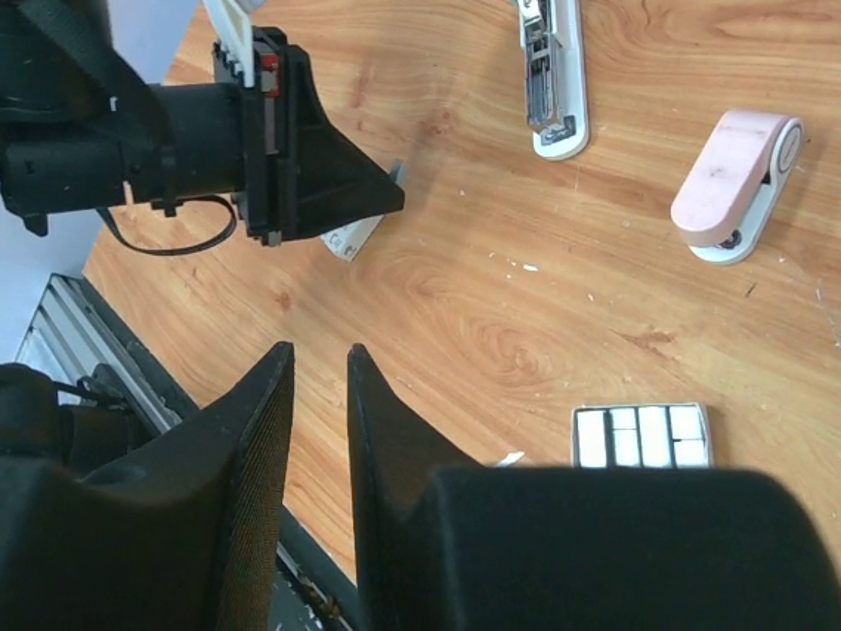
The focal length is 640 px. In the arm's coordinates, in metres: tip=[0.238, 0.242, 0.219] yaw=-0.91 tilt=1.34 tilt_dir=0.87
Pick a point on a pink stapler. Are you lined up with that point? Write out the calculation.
Pink stapler: pixel (739, 173)
Going straight down, the gripper lands at: (620, 440)
Error right in the picture ≈ 0.074 m
Error up in the picture ≈ 0.095 m
Picture right, in the arm's axes = (cos(yaw), sin(yaw)) = (cos(-0.91), sin(-0.91)) = (0.614, -0.790)
Picture up, in the arm's axes = (-sin(yaw), cos(yaw)) = (0.790, 0.614)
Move = error right × picture right + error up × picture up = 0.074 × (0.614, -0.790) + 0.095 × (0.790, 0.614) = (0.120, 0.000) m
New position = tip + move = (0.238, 0.242) + (0.120, 0.000) = (0.358, 0.242) m
Length of the move = √(0.120² + 0.000²) = 0.120 m
Lined up (within 0.02 m)? 0.120 ≥ 0.02, so no
